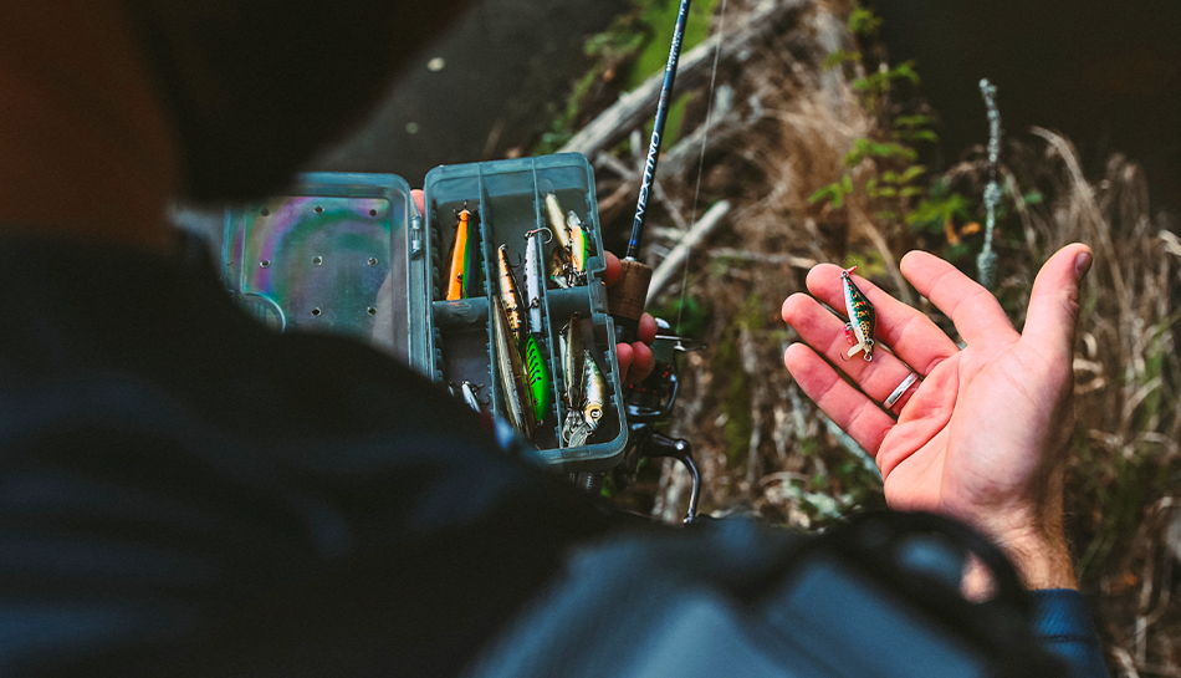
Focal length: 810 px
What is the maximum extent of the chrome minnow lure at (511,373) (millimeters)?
71 mm
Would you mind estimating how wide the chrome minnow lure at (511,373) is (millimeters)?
13 mm
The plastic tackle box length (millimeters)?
217 mm
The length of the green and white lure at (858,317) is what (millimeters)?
50 mm
